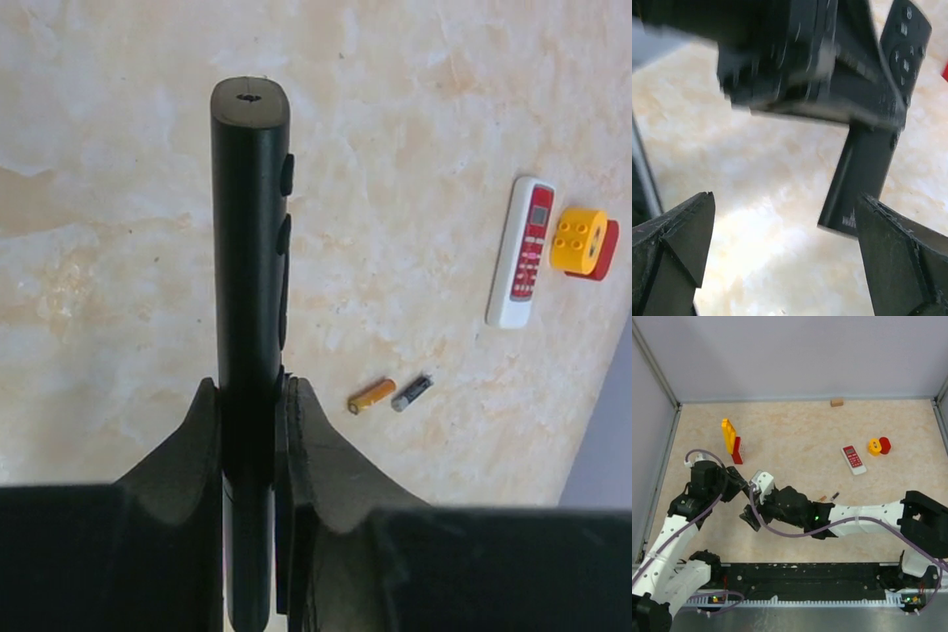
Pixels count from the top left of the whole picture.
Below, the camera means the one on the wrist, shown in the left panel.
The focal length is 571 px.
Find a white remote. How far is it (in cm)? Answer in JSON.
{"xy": [519, 252], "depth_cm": 49.2}
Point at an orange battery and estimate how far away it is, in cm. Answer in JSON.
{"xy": [371, 394], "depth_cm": 41.5}
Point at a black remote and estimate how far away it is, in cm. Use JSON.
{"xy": [249, 198], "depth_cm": 9.7}
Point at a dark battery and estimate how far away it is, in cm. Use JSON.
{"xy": [410, 391], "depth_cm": 45.1}
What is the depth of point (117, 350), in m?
0.28
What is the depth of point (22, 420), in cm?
25.8
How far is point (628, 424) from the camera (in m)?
0.78
